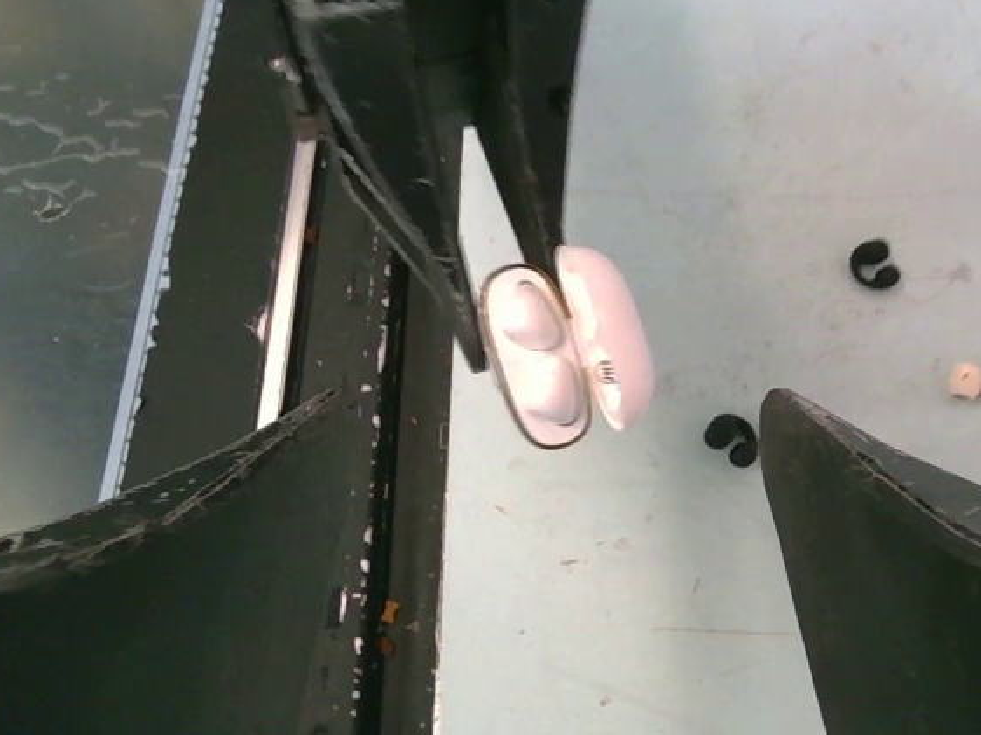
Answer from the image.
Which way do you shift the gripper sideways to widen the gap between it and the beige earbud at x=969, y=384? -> left
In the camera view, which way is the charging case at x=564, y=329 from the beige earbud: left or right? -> left
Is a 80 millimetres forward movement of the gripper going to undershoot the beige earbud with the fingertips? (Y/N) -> Y
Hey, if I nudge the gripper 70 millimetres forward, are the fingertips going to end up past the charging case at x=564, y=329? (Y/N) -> Y
